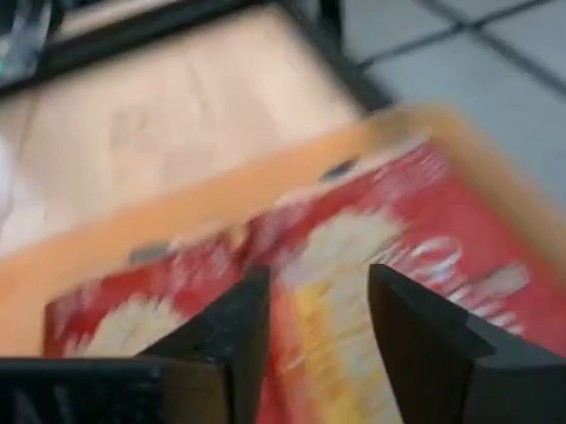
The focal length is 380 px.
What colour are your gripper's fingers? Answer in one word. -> Black
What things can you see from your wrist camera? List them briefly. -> Red printed packets, a wooden surface, black gripper fingers, a tiled floor
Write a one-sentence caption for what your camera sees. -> A robot gripper reaches toward brightly printed packets in a blurry close-up.
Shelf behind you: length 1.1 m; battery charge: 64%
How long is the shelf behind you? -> 1.1 m
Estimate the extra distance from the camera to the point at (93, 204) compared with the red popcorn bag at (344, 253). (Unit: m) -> about 0.14 m
